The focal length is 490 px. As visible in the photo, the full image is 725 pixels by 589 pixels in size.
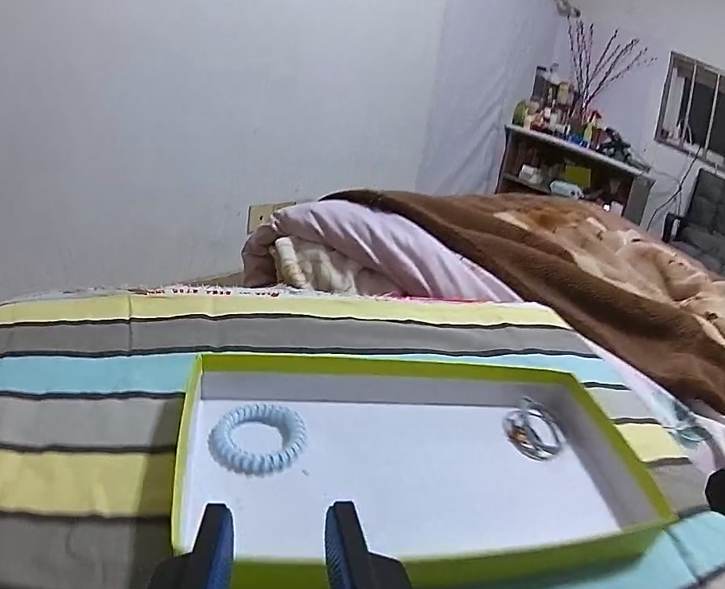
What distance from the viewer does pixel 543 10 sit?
2.205m

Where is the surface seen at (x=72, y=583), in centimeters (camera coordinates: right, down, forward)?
(-12.3, 12.2, 15.7)

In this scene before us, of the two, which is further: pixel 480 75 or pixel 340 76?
pixel 480 75

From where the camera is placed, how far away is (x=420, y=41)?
1693mm

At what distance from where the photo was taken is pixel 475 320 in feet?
1.561

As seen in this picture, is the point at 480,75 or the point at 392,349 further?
the point at 480,75

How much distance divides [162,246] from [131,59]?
53.6cm

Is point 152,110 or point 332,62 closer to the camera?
point 152,110

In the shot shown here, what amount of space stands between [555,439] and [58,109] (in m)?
1.171

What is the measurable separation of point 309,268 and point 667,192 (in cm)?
230.4

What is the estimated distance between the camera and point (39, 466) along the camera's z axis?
0.212 m

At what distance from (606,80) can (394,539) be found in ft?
9.142

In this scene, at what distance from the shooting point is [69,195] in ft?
3.413

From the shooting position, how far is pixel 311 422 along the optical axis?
0.293m

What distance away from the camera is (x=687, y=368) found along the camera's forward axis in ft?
1.899

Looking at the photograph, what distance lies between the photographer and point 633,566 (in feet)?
0.752

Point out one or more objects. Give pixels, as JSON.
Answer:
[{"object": "pale coiled necklace", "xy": [532, 433]}, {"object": "light-blue spiral band", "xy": [256, 436]}]

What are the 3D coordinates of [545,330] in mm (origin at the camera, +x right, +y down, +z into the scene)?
(193, 31, 491)
